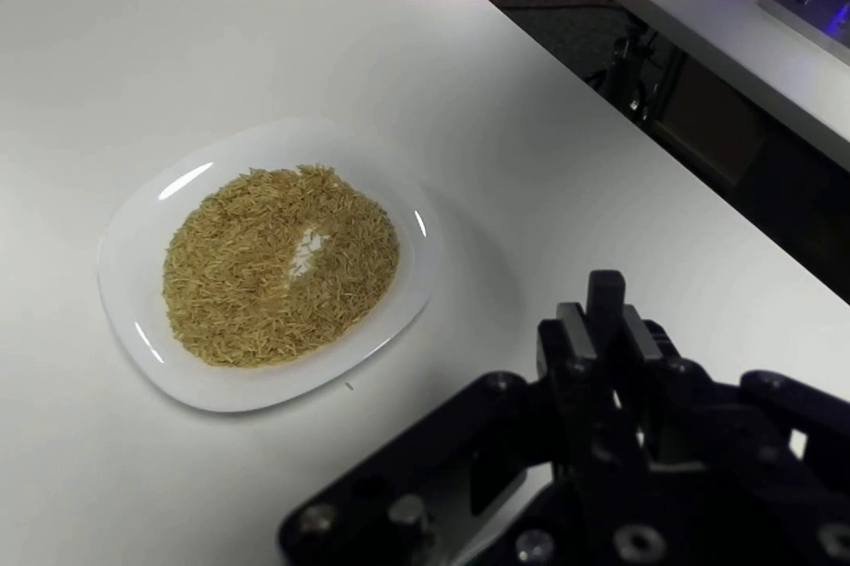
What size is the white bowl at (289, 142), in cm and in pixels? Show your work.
Real size ≈ 21.5 cm
Edges: (120, 340), (418, 185)
Size in pixels = √((418 - 120)² + (340 - 185)²) = 336 px
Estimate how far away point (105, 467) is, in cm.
32.3
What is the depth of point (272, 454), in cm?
32.9
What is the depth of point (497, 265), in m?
0.400
